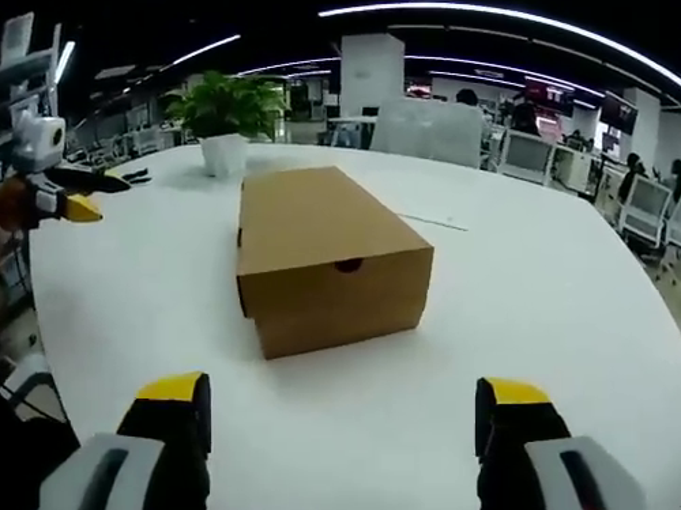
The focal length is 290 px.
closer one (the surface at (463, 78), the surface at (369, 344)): The surface at (369, 344).
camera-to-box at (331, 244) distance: 23.6 cm.
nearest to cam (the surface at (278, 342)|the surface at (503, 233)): The surface at (278, 342).
